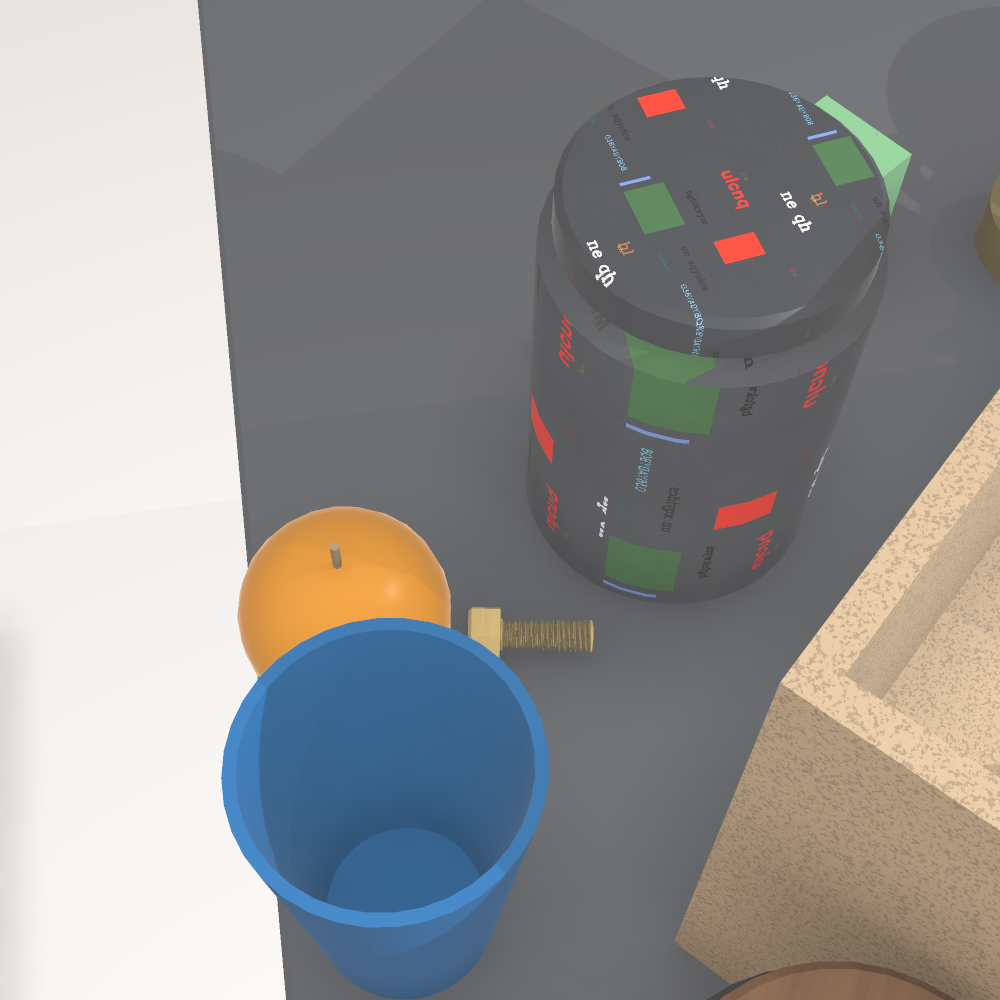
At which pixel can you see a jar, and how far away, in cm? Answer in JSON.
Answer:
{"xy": [696, 331], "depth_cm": 35.1}

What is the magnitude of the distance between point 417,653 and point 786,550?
6.39 inches

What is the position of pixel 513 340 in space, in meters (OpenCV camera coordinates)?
(0.005, -0.055, 0.518)

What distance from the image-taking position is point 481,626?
1.456ft

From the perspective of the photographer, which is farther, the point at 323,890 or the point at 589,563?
the point at 589,563

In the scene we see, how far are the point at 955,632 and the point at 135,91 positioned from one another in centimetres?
120.5

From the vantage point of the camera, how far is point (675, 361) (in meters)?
0.362

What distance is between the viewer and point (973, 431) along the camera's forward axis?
295mm

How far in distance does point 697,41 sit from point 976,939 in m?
0.405

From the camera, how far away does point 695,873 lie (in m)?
0.422

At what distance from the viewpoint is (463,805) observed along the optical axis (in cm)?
39.9

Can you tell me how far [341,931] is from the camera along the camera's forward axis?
1.037 ft

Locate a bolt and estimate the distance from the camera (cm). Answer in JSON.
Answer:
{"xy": [526, 633], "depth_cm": 44.8}

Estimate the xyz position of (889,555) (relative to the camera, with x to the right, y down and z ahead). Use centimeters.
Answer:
(7.2, 1.0, 28.1)

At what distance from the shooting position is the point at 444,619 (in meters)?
0.423

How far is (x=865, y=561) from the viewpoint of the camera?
47.4cm

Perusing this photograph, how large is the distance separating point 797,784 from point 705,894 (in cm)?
8.8

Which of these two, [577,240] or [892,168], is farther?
[892,168]
